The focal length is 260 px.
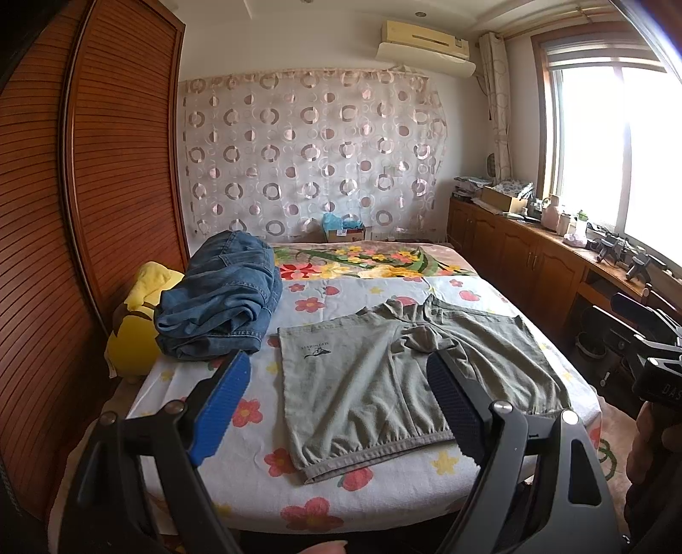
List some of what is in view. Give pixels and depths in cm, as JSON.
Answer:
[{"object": "grey pants", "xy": [408, 375], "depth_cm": 32.4}, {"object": "bed", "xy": [255, 489], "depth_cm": 18.1}]

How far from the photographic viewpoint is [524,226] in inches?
52.90

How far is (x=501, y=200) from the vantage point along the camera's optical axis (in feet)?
5.170

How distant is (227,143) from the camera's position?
1.755 meters

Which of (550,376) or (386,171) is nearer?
(550,376)

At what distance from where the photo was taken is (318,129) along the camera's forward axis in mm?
1816

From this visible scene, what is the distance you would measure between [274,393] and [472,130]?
102.01 inches

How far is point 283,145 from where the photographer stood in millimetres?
1840

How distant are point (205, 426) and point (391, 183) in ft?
7.365

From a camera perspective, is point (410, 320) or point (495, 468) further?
point (410, 320)

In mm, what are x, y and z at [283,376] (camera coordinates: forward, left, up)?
(326, 73, -123)

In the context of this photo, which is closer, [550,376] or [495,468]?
[495,468]

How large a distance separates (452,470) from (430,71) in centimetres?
257.8

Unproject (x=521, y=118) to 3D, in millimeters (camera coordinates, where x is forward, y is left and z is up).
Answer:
(1433, -1498, 1355)

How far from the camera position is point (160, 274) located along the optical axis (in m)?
0.631

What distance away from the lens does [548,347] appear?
1.147ft

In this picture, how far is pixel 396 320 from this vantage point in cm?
43.5

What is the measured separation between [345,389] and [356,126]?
2077mm
